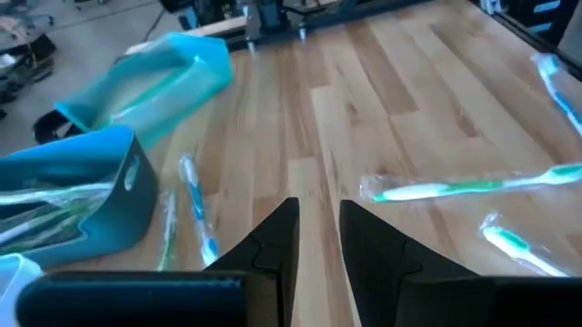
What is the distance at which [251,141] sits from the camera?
1.356 feet

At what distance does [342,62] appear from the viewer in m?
0.50

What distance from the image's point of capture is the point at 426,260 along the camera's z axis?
0.06 metres

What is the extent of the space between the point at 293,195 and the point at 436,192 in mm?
148

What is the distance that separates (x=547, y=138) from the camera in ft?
1.00

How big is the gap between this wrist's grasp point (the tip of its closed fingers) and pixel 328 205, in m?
0.21

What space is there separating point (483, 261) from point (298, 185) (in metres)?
0.19

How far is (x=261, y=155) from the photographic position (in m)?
0.39

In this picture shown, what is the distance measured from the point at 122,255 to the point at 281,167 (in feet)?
0.68

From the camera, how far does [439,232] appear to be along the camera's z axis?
0.875 ft

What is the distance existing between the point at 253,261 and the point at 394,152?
30.8cm

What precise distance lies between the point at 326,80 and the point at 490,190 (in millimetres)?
284

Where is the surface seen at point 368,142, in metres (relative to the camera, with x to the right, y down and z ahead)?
(0.093, -0.029, 0.361)

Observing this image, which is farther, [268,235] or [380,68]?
[380,68]

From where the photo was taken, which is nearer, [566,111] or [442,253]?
[442,253]

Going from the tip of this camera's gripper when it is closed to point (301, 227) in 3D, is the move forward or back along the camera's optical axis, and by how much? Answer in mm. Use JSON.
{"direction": "forward", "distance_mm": 193}

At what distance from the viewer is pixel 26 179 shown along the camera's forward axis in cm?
38.8

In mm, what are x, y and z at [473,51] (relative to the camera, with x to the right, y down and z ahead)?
(269, -171, 435)

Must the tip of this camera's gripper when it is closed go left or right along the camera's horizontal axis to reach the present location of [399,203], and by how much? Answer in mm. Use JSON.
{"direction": "right", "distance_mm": 97}

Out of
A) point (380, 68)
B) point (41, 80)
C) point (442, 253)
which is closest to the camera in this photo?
point (442, 253)

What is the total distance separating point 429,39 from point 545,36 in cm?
34.7

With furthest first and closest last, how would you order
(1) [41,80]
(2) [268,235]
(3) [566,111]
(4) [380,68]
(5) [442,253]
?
(1) [41,80]
(4) [380,68]
(3) [566,111]
(5) [442,253]
(2) [268,235]

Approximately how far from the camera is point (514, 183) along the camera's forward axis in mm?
279

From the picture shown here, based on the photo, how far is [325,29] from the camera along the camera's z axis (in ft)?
1.95

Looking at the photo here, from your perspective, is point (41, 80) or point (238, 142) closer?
point (238, 142)

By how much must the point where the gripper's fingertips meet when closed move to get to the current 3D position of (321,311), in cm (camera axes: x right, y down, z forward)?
(1.4, 10.2, 13.5)

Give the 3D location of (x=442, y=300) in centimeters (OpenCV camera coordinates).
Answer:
(2.3, 2.1, 4.5)
